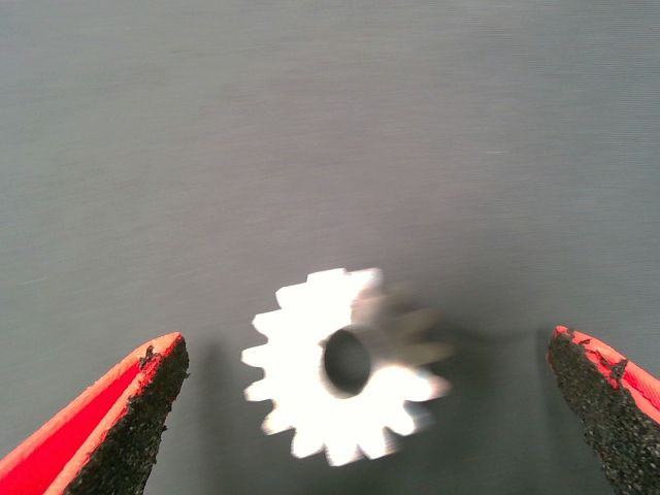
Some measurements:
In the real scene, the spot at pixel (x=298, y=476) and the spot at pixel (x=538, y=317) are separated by 3 in, point to point.
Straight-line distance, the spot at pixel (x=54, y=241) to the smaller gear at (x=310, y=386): 4 in.
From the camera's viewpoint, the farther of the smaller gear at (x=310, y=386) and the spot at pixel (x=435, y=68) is the spot at pixel (x=435, y=68).
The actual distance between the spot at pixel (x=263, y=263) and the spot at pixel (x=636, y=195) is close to 4 in.
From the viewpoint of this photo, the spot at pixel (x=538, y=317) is 4 in away.
